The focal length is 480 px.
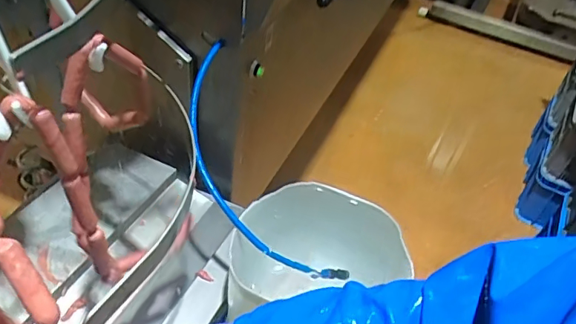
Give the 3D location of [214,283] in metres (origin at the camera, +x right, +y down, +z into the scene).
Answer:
(-0.138, 0.227, 0.903)

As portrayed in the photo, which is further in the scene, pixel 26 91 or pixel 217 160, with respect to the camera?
pixel 217 160

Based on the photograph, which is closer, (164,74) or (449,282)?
(449,282)

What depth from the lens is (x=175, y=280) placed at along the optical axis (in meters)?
0.93

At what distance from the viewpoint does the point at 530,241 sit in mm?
365

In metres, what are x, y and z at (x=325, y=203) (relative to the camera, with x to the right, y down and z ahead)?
(0.071, 0.078, 0.918)

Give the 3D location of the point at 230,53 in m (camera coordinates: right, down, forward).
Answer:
(-0.118, -0.221, 0.986)

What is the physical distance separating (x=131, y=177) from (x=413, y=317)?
2.707 ft

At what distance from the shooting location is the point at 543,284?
1.057ft

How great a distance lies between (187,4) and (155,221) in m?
0.46

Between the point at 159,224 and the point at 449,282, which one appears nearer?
the point at 449,282

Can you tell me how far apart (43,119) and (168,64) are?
1.708ft

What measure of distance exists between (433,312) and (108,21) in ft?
2.68

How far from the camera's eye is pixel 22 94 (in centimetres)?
50.6

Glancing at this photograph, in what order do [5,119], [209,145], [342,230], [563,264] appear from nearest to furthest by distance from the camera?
[563,264] < [5,119] < [342,230] < [209,145]

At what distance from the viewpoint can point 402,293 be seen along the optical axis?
15.47 inches

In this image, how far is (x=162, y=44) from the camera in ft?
3.23

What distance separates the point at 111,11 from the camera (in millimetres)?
918

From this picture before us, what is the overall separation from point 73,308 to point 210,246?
1.198 feet

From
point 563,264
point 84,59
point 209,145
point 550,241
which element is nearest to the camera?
point 563,264

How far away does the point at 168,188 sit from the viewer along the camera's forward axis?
3.545 ft

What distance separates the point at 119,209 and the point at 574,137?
1.64 meters

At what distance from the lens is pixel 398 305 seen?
38.6cm
